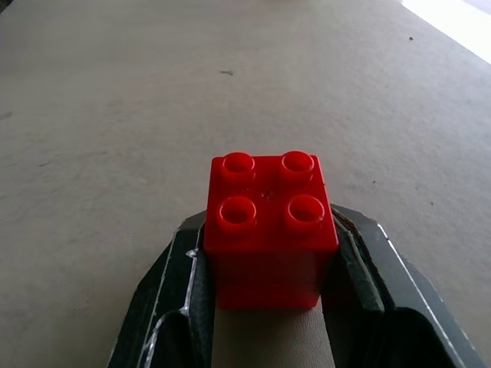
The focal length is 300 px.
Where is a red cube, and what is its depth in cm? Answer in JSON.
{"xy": [271, 245], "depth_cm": 6.7}
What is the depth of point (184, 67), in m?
0.193
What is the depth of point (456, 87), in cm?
17.3
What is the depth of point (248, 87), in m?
0.177
